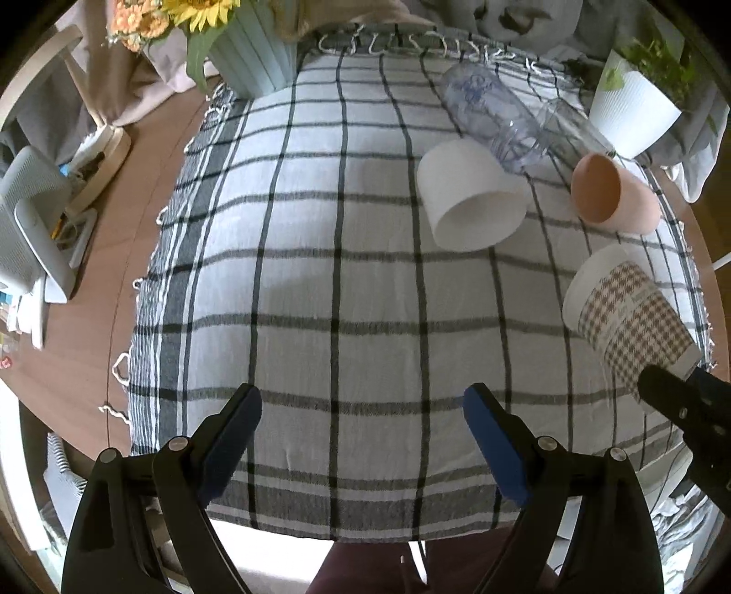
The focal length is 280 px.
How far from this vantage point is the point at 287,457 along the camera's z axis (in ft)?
0.547

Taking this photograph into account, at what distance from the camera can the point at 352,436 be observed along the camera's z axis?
6.70 inches

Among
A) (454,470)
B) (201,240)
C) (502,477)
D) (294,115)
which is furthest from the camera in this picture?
(294,115)

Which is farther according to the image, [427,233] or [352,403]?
[427,233]

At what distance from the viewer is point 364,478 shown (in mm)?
162

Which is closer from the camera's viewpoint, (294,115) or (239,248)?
(239,248)

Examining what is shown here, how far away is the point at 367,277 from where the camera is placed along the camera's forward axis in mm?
199

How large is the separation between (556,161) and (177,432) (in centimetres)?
46.0

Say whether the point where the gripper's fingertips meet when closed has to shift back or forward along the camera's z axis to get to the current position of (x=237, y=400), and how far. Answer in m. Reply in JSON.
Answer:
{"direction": "back", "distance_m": 0.040}

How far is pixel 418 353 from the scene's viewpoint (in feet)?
0.602

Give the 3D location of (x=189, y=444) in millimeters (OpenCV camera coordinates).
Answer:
(-52, 40, 65)

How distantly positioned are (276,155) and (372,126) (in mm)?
102

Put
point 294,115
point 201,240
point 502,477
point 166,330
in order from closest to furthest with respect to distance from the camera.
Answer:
point 502,477, point 166,330, point 201,240, point 294,115

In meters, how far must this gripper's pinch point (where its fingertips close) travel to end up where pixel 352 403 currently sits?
0.053

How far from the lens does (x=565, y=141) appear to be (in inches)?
9.55

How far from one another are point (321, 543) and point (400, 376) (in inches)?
5.76

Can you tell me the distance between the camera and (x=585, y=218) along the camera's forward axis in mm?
201

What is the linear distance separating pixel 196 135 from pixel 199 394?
1.062 ft

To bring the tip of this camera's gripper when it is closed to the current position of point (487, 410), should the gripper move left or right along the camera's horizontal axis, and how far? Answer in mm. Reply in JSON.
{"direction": "right", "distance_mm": 45}

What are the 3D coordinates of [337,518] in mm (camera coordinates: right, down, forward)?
(-17, 143, 153)

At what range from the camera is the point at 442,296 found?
0.194 m

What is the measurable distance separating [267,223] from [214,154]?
13.7 centimetres

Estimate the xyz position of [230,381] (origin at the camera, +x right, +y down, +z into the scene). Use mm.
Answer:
(-95, 51, 182)

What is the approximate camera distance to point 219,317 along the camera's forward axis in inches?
7.69

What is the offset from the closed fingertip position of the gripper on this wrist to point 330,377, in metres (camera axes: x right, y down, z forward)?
(-0.021, 0.010, 0.051)

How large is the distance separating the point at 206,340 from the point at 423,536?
0.217 meters

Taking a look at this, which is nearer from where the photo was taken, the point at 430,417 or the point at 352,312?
the point at 430,417
